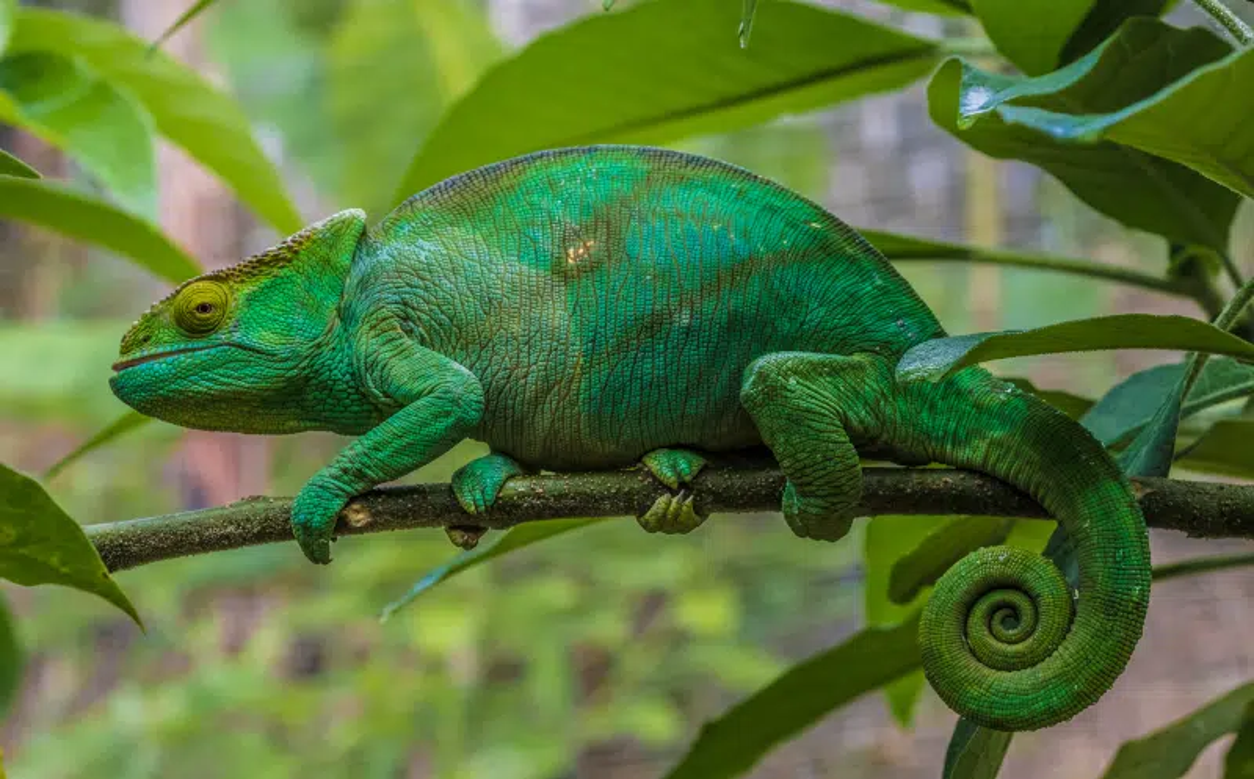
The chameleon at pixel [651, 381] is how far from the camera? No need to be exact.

About 21in.

